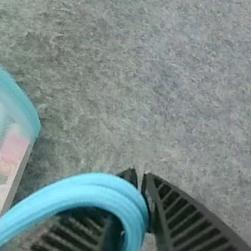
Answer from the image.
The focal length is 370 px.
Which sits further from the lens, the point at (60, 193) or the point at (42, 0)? the point at (42, 0)
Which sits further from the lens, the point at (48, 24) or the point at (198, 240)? the point at (48, 24)
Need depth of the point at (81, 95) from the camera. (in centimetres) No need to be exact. 34 cm
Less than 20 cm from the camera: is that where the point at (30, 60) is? no
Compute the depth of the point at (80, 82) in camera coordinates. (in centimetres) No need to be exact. 35 cm
